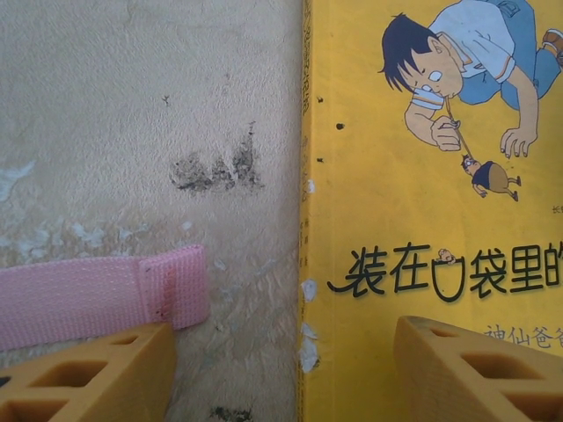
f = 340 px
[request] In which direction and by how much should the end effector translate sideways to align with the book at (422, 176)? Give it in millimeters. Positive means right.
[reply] 49
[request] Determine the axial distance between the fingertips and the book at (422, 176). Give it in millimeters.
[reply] 42
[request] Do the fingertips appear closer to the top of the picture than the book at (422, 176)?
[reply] no
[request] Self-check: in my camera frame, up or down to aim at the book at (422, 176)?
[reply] up
